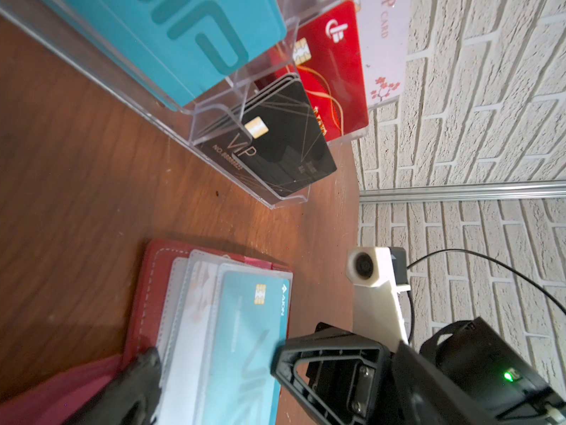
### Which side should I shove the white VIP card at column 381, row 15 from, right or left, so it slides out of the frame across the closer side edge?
Left.

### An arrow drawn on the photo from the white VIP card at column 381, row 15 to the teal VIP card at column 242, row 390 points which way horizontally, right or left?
Left.

